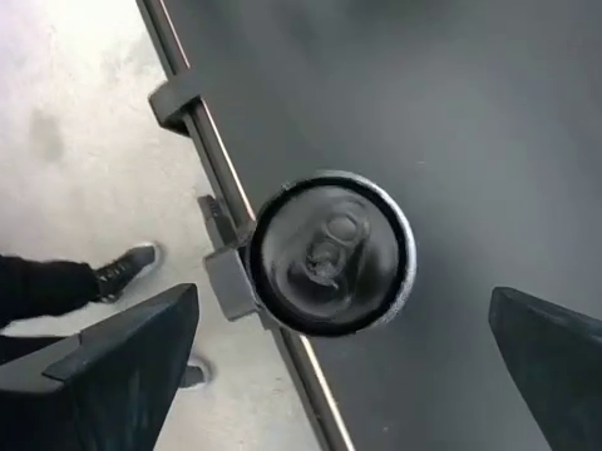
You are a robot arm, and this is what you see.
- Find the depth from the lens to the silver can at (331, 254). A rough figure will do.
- Approximately 13 cm.
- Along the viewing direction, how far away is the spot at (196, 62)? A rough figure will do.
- Approximately 32 cm.
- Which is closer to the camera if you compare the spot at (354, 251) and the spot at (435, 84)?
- The spot at (354, 251).
